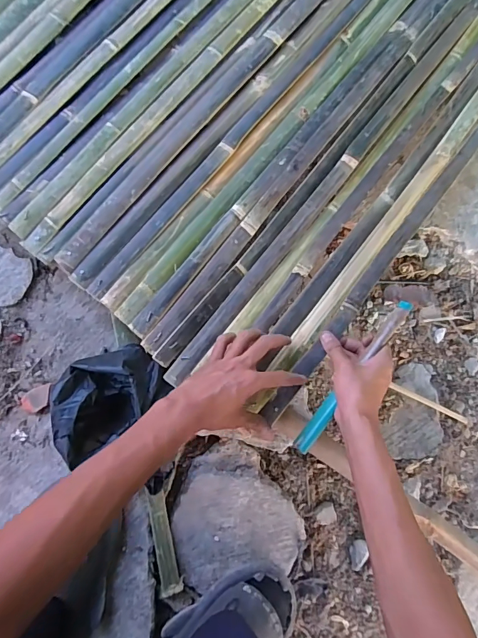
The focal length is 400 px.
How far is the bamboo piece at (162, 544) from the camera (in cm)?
57.7
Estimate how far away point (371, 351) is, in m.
0.546
